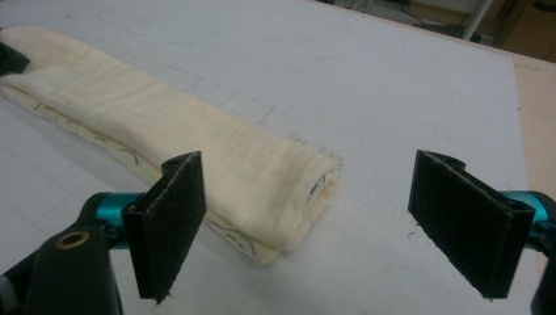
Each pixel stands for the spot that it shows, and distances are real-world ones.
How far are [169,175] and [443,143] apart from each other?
22.1cm

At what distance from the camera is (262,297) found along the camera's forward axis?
0.139 metres

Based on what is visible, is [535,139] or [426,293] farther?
[535,139]

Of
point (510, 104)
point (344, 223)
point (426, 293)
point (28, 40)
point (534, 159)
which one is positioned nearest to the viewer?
point (426, 293)

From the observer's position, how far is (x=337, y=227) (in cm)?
16.9

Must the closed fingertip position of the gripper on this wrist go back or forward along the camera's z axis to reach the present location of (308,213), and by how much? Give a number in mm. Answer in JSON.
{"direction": "forward", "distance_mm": 51}

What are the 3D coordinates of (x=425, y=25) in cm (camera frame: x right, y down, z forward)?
(105.9, -94.1, 202.7)

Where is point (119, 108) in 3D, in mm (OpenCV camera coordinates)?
(-106, -33, 190)

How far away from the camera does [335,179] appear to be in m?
0.180

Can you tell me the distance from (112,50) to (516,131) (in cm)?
39.0

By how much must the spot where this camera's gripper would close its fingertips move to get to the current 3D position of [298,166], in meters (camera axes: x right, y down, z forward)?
(0.003, -0.001, 0.057)

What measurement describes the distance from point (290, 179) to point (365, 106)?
129 millimetres

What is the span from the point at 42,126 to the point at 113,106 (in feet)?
0.215

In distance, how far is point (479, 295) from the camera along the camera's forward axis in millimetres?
148

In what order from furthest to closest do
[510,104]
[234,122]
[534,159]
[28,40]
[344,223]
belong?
[510,104] → [28,40] → [534,159] → [234,122] → [344,223]

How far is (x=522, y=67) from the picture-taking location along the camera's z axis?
1.138 feet

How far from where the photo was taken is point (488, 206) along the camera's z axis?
0.069 meters

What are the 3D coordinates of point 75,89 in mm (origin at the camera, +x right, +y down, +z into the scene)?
(-146, -49, 205)

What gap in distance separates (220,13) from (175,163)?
1.142ft

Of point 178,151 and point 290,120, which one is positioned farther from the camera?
point 290,120

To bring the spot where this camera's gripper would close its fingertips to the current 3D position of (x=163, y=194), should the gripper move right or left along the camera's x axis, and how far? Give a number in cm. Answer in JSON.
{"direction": "left", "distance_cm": 3.8}

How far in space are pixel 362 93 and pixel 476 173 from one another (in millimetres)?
115

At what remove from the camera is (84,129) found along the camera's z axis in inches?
7.59

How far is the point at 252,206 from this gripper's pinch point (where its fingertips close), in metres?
0.053

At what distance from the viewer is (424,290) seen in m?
0.147

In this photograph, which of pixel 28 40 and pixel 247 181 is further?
pixel 28 40

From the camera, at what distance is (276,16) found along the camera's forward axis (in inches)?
15.09
